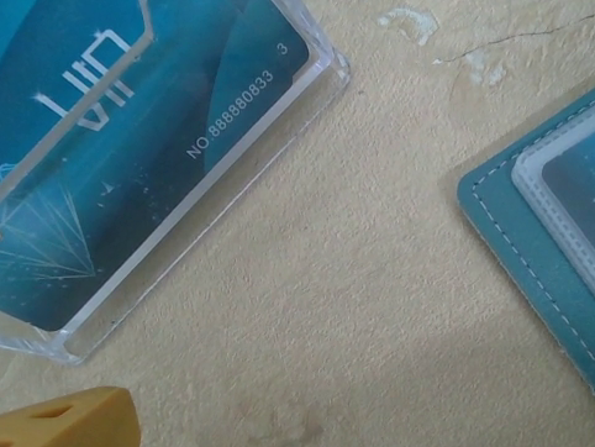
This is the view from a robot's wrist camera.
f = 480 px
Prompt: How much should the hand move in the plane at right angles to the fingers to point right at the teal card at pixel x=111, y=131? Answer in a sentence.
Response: For the TCP to aim directly at the teal card at pixel x=111, y=131, the required in-plane correction is 5.5 cm to the left and 4.6 cm up.

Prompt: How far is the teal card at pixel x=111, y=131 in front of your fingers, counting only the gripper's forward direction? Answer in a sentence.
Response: Counting only the direction the gripper points, the teal card at pixel x=111, y=131 is ahead of the jaw tips by 3.0 cm.

